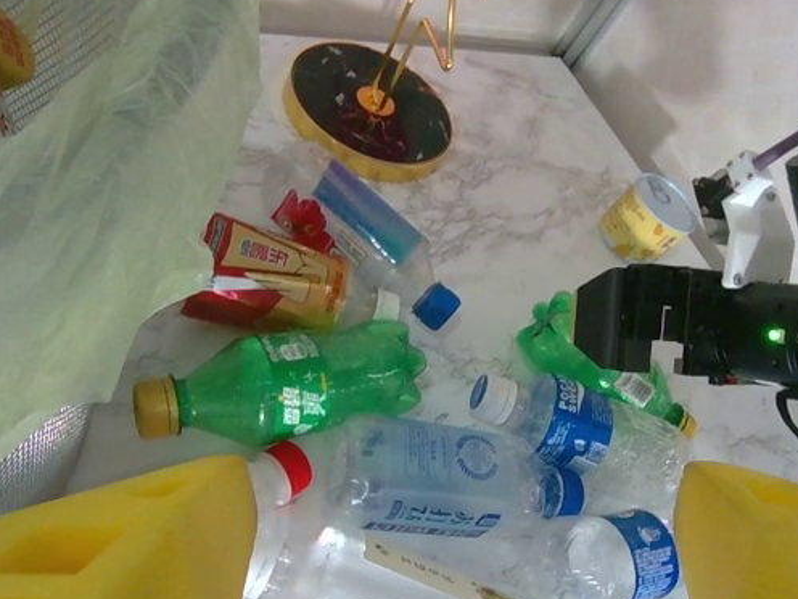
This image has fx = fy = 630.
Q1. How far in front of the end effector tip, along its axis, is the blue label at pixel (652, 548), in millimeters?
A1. 192

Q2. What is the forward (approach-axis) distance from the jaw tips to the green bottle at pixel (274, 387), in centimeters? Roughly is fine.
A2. 19

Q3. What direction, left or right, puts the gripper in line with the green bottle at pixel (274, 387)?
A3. left

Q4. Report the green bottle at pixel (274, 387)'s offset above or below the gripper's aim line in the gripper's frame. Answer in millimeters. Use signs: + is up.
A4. -132

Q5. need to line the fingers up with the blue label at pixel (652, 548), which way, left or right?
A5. right

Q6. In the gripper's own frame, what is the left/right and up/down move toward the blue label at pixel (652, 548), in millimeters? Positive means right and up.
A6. (114, -251)

